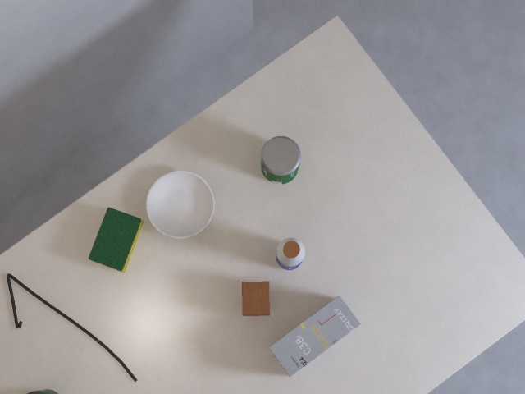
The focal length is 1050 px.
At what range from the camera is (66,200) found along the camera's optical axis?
2.94 m

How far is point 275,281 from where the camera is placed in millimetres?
2005

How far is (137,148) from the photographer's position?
2962mm

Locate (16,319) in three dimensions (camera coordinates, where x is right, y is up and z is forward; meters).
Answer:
(-0.465, -0.232, 1.990)

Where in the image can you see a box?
(314, 336)

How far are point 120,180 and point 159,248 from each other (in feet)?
0.50

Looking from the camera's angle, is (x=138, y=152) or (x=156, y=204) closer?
(x=156, y=204)

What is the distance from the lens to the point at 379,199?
2028mm

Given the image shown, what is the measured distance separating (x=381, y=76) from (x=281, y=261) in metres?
0.44

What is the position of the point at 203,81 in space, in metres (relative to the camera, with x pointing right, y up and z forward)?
(-0.167, 0.328, 2.990)

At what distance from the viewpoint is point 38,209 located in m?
2.94

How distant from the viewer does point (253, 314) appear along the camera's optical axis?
193.6 centimetres

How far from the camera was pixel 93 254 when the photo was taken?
1.97 meters

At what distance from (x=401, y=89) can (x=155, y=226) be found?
121.4 cm

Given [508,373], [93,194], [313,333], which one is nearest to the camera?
[313,333]

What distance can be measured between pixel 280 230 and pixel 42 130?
840 mm

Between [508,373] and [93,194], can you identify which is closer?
[93,194]

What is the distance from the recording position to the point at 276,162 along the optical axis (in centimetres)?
192.7
